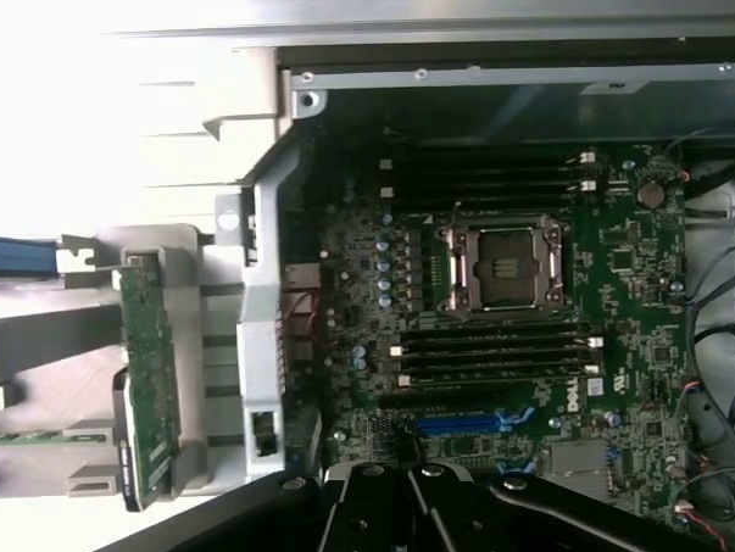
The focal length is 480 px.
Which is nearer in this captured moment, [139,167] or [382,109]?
[382,109]

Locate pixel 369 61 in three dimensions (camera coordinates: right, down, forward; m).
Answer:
(0.001, -0.093, 0.210)

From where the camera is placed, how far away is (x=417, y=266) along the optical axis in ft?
1.165

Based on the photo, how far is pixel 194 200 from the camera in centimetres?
37.7

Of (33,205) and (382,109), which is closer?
(382,109)

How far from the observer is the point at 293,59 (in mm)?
209

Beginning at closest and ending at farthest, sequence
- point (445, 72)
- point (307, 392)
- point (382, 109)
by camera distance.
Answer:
point (445, 72), point (382, 109), point (307, 392)

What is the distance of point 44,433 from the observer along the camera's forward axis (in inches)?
14.11

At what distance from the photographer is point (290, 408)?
0.306 metres

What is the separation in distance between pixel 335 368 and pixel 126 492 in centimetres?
15.8

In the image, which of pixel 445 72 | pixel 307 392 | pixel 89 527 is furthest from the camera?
pixel 89 527

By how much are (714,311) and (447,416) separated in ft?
0.759

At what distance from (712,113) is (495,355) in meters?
0.211

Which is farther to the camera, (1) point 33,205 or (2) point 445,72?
(1) point 33,205

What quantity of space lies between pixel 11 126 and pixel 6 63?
1.89 inches

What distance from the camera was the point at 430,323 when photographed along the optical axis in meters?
0.361

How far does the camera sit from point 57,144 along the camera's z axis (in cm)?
37.5

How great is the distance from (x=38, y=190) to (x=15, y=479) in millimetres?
225

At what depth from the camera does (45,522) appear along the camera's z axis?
0.374 m

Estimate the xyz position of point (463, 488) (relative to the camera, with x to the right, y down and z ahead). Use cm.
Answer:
(2.0, 4.4, 9.8)

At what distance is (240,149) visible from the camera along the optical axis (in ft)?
0.695

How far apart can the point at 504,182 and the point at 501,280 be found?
7.4 cm

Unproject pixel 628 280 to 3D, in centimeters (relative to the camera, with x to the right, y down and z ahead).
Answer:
(20.1, 0.4, 36.5)
